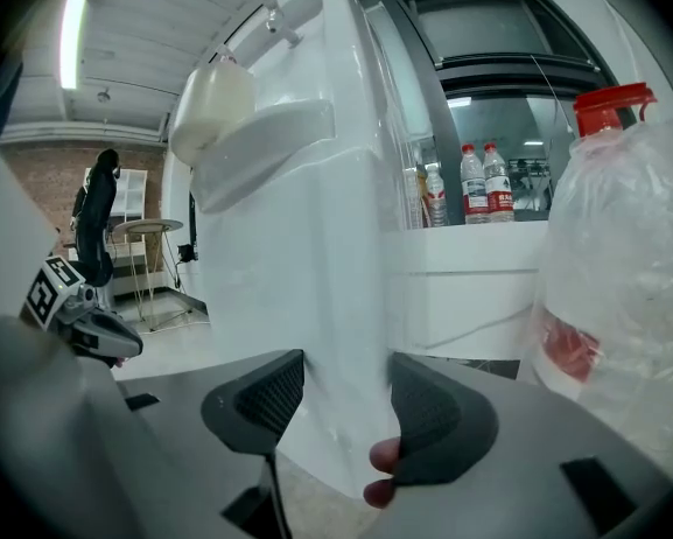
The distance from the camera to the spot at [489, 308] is 27.0 centimetres.
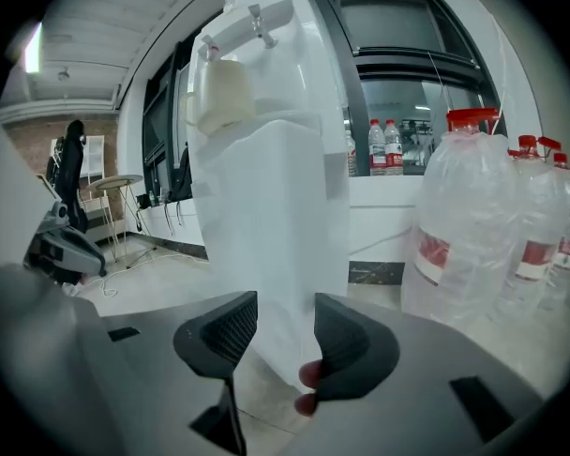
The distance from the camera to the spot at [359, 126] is 52.1 centimetres.
